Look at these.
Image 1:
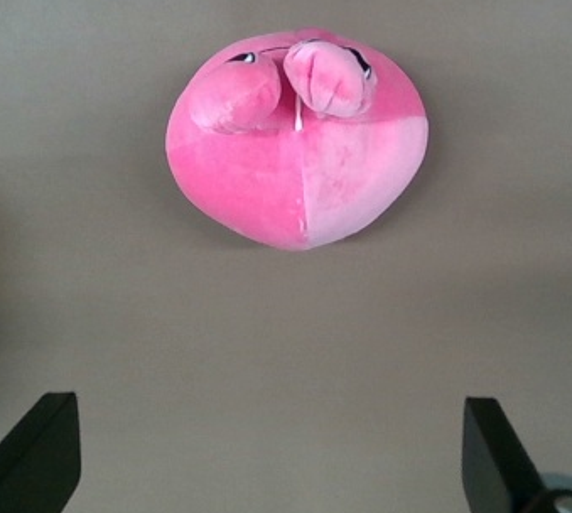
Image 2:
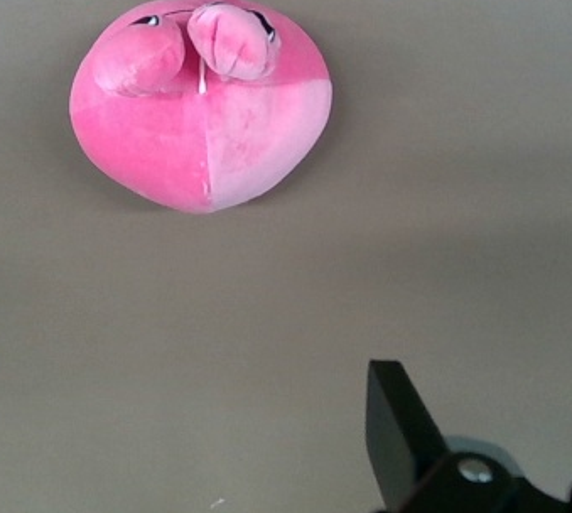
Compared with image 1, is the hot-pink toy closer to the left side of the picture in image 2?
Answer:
Yes.
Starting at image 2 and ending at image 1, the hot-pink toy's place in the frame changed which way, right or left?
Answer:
Right.
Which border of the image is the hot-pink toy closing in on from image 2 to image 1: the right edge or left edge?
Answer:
Right edge.
